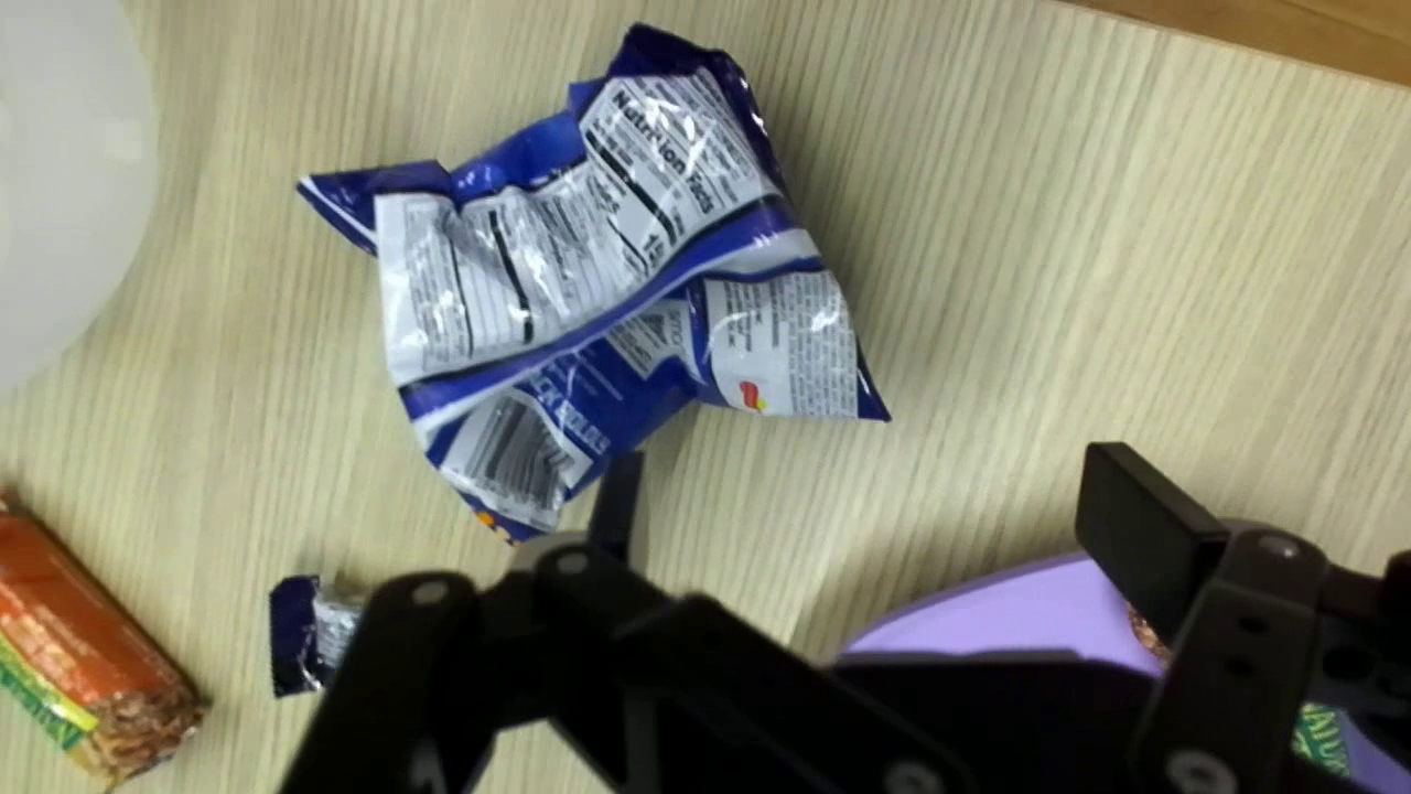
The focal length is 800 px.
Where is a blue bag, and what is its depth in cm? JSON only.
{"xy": [652, 259], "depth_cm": 21.0}
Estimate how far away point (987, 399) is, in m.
0.256
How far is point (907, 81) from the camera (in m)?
0.241
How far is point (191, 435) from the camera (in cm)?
29.6
